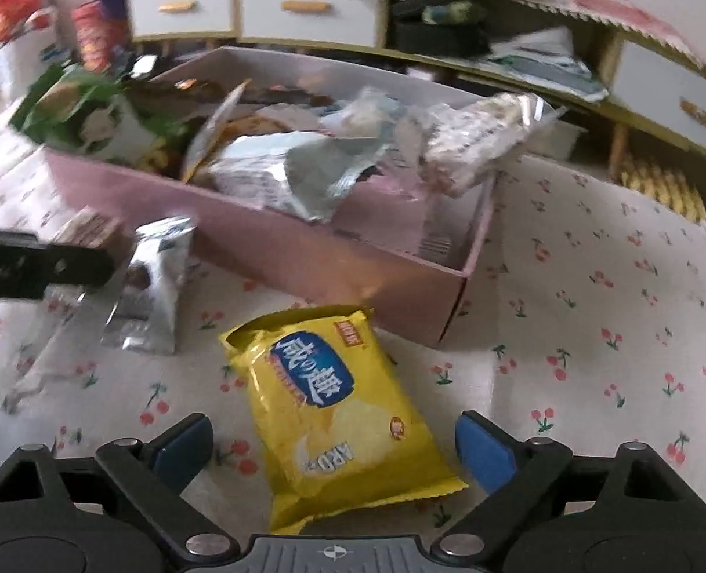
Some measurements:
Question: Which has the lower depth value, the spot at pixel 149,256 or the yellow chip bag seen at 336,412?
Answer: The yellow chip bag seen at 336,412

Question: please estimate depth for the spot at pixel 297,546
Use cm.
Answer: ~5.4 cm

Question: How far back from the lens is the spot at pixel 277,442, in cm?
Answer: ~11.7 cm

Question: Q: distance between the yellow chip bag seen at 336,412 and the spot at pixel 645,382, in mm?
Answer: ~155 mm

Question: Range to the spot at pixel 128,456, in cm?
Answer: ~7.6 cm

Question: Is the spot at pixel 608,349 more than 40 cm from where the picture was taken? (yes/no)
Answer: No

